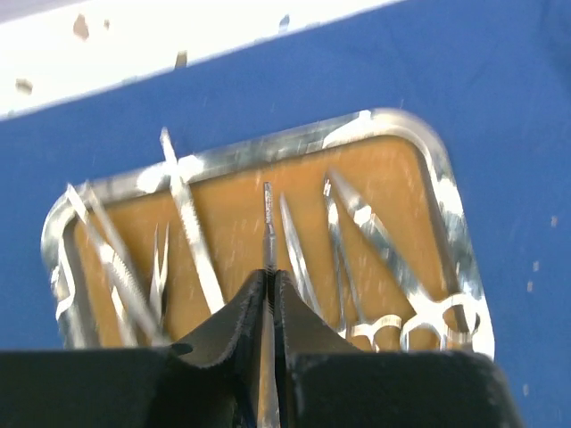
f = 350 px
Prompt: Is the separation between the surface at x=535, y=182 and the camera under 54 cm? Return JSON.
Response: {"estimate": true}

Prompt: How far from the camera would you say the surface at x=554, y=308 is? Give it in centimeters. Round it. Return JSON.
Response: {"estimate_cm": 22}

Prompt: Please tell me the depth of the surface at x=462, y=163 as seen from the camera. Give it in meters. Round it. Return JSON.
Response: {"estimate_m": 0.22}

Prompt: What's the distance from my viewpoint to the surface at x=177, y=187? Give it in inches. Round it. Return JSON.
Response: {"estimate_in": 8}

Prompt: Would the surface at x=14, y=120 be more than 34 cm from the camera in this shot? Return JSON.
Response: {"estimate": false}

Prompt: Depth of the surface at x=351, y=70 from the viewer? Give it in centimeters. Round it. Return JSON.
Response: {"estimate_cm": 22}

